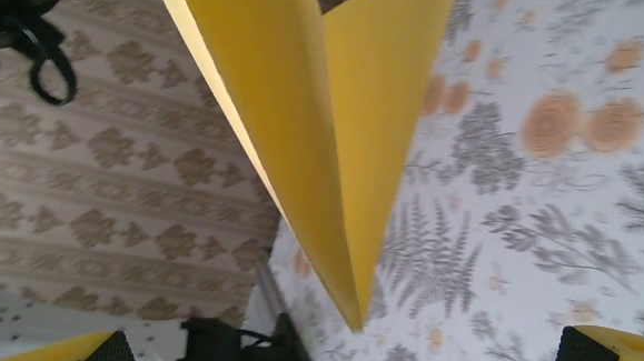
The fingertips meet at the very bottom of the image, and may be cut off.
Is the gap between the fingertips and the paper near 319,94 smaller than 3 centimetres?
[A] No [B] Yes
A

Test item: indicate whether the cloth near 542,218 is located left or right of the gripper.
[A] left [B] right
B

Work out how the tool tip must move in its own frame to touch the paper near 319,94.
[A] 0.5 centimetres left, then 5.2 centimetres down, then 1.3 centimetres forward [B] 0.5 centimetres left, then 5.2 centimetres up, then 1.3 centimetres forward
B

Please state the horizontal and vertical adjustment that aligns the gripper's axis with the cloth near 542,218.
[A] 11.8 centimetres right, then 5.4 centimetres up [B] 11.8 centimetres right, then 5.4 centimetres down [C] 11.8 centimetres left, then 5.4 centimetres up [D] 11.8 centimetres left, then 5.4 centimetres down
B

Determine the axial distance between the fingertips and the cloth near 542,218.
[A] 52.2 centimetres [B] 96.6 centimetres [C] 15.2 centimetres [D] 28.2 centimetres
C

